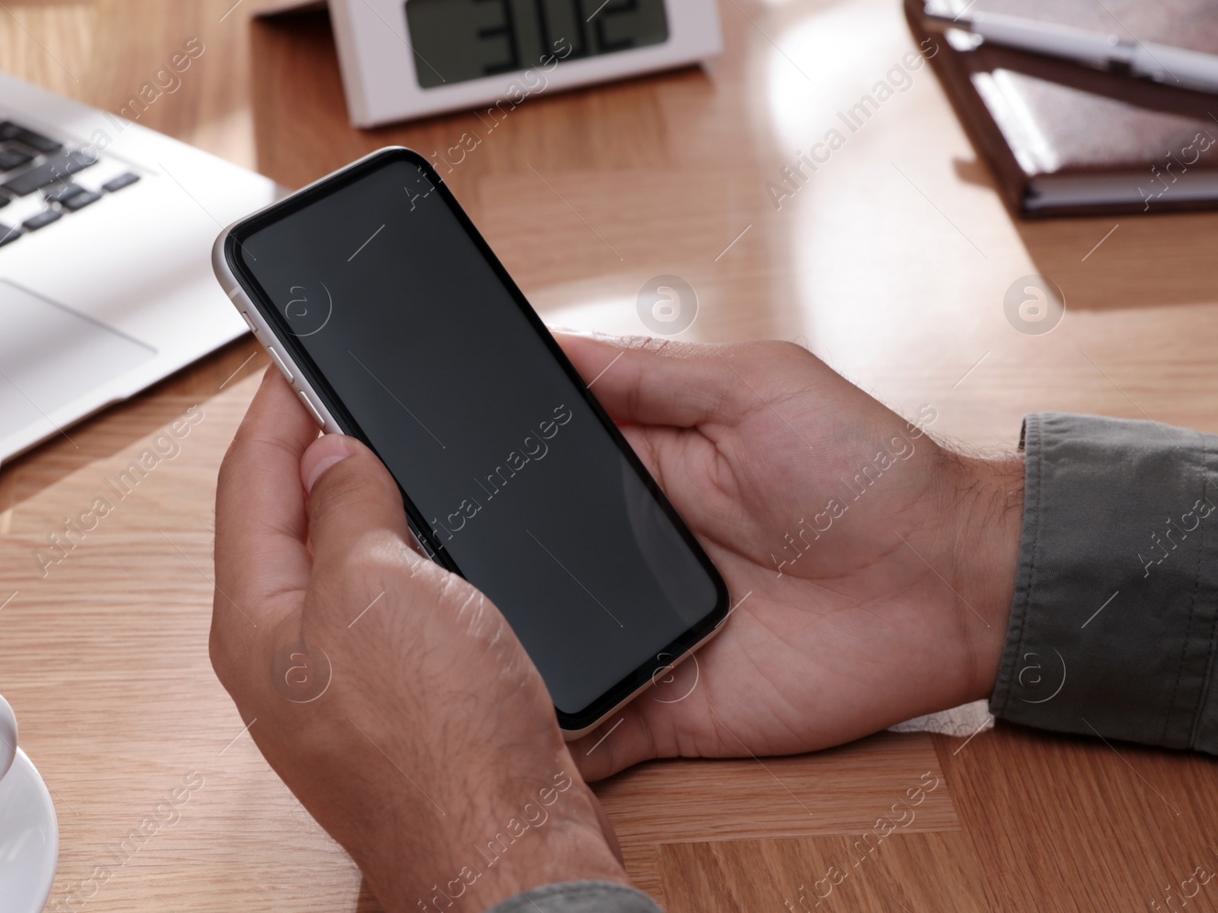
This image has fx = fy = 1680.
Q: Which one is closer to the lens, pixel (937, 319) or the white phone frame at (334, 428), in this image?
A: the white phone frame at (334, 428)
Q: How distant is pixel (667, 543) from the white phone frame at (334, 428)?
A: 3.3 inches
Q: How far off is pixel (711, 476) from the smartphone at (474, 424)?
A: 2.7 inches
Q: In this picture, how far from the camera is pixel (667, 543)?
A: 15.7 inches
